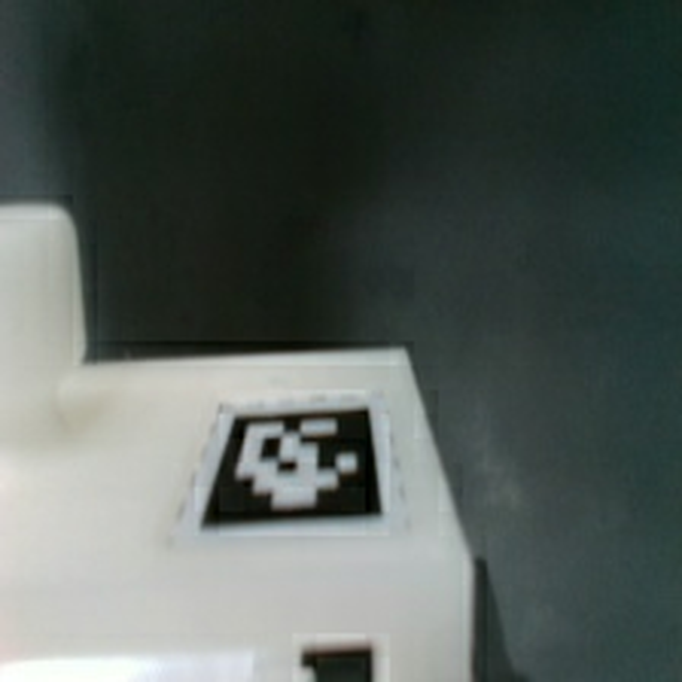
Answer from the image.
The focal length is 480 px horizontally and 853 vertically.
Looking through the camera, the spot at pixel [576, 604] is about 15 cm away.
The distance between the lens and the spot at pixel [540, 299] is 13 cm.
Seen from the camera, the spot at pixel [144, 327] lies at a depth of 13 cm.
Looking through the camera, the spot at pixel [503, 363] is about 13 cm away.
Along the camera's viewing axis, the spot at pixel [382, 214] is 12 cm out.
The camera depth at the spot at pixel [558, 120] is 12 cm.
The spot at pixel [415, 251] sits 13 cm from the camera.
